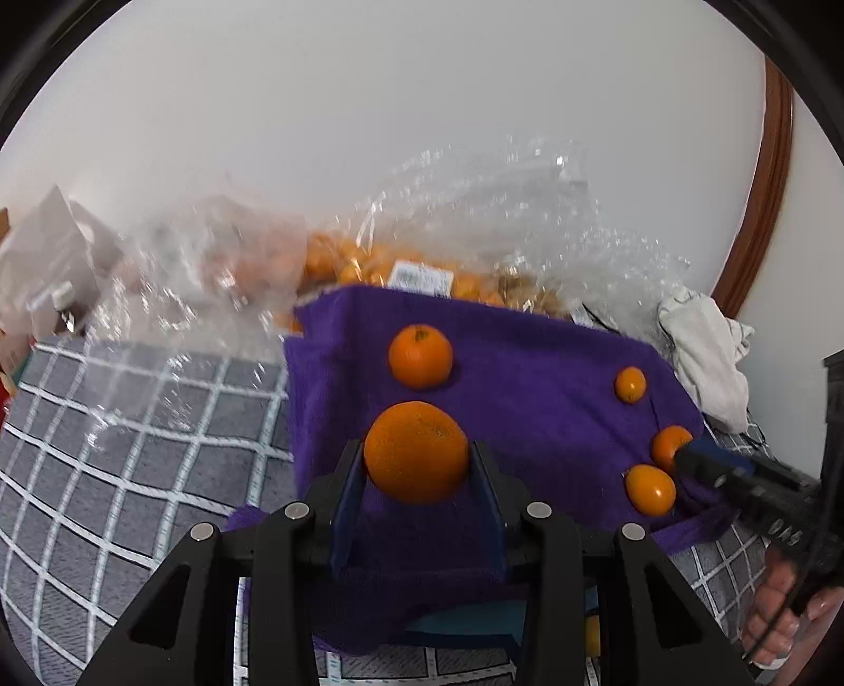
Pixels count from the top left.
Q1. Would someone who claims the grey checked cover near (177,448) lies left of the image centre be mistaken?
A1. no

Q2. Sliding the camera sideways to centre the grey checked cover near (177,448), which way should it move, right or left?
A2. left

